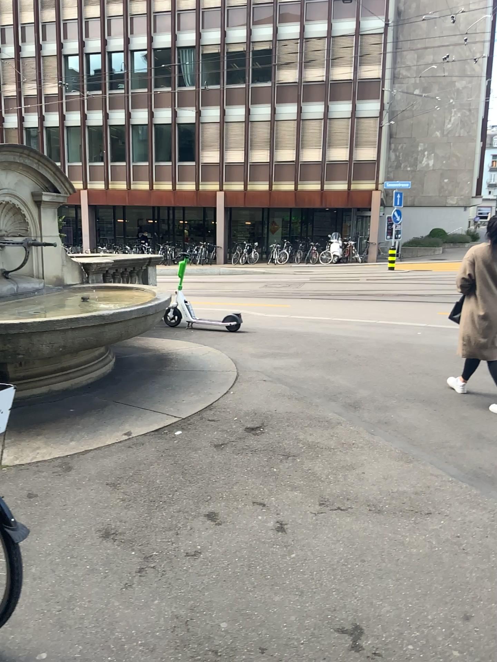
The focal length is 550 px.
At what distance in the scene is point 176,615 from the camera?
2.11 metres

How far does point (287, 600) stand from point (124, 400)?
2753mm

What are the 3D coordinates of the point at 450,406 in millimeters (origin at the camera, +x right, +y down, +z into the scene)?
(1704, 691, 4613)

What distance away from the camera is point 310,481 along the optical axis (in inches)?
128

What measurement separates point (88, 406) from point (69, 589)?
7.69ft

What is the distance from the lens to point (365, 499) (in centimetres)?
303

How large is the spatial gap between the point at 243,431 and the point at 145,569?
168 cm

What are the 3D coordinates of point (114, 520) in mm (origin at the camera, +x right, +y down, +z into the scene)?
(-680, 1000, 2799)

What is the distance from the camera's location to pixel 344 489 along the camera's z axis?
3148 millimetres

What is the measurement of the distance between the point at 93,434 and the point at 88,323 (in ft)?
3.23

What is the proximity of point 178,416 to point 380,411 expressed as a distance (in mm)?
1629

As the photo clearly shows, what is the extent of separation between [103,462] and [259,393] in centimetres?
178

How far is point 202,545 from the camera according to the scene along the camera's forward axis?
2576mm

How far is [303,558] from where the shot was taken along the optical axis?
8.13ft

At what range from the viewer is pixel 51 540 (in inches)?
103

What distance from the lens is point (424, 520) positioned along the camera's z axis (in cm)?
281

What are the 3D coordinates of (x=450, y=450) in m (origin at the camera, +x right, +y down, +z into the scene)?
(1.36, 0.85, 3.69)

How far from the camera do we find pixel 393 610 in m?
2.15
